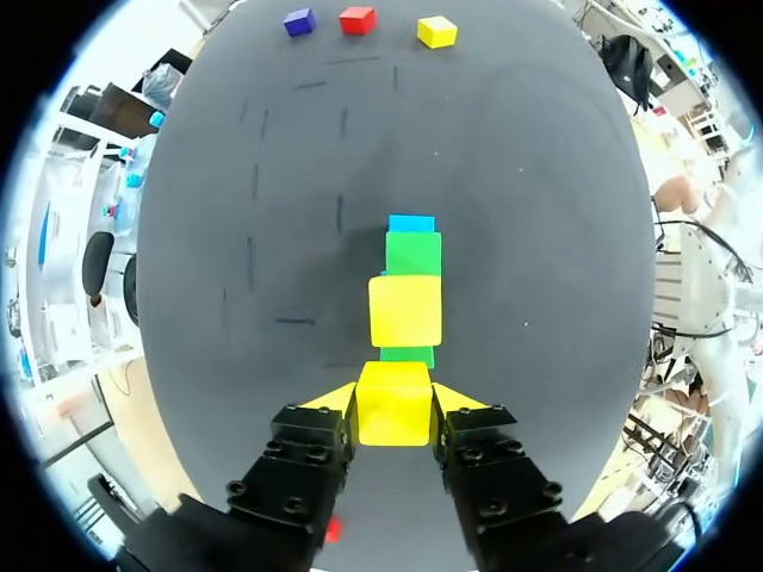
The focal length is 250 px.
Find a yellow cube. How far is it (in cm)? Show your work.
Pixel: (403, 303)
Opposite edges: (370, 311), (441, 311)
Apparent size = 441 − 370 = 71 px
True size ≈ 3.0 cm
Depth = focal length × true size / apparent size = 250 × 3.0 / 71 = 10.6 cm
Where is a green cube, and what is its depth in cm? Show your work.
Pixel: (414, 253)
Opposite edges: (386, 253), (440, 253)
Apparent size = 440 − 386 = 54 px
True size ≈ 2.9 cm
Depth = focal length × true size / apparent size = 250 × 2.9 / 54 = 13.4 cm
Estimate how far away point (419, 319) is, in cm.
10.5
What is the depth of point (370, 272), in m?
0.194
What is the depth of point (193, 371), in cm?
20.4
